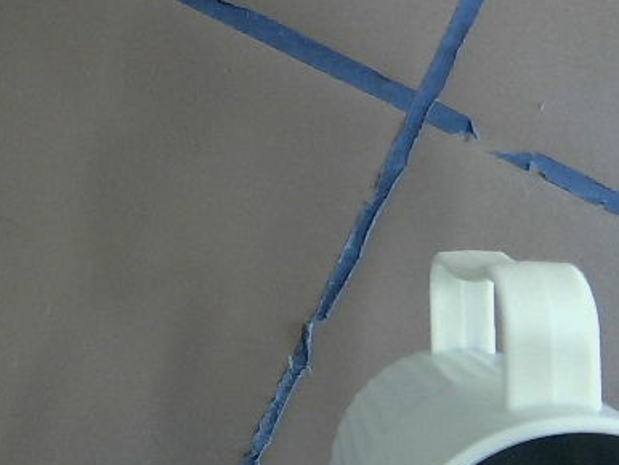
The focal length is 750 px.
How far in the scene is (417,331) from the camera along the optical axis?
346mm

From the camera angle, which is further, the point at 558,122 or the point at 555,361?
the point at 558,122

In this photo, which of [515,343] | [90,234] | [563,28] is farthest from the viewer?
[563,28]

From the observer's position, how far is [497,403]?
176 mm

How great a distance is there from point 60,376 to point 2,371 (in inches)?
0.93

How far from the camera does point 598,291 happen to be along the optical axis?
362 mm

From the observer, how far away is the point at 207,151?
31.0cm

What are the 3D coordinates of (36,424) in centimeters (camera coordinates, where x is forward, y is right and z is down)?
(31.9, -11.8, 8.2)

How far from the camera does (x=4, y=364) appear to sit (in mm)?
311

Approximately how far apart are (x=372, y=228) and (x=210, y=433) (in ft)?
0.384

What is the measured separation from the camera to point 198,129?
0.307 m

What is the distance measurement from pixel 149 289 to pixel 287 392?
79 mm

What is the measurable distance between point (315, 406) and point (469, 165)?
12.9 cm

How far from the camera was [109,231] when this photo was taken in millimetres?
308

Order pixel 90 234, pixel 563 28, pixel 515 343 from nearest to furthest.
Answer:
pixel 515 343
pixel 90 234
pixel 563 28

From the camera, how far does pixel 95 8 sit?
0.290m

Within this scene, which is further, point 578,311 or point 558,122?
point 558,122

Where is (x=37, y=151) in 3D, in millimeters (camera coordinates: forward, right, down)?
(296, -110, -33)

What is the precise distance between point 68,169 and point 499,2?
19.6 cm

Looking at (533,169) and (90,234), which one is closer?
(90,234)

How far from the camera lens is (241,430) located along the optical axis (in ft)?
1.110

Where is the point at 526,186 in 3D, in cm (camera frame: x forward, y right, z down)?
(34.2, 9.8, -2.1)

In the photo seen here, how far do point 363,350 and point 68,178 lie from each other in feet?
0.493
